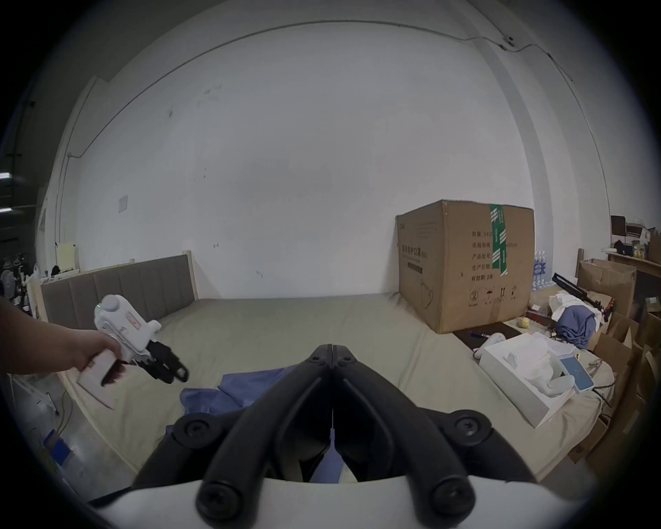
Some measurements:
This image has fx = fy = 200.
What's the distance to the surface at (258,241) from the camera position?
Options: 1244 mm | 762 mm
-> 1244 mm
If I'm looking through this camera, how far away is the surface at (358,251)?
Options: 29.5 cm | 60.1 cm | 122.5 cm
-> 122.5 cm
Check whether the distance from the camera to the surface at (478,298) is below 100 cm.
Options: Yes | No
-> Yes
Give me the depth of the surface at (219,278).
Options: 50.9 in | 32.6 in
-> 50.9 in
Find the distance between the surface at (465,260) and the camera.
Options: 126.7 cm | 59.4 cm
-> 59.4 cm
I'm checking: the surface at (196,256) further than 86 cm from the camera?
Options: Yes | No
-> Yes
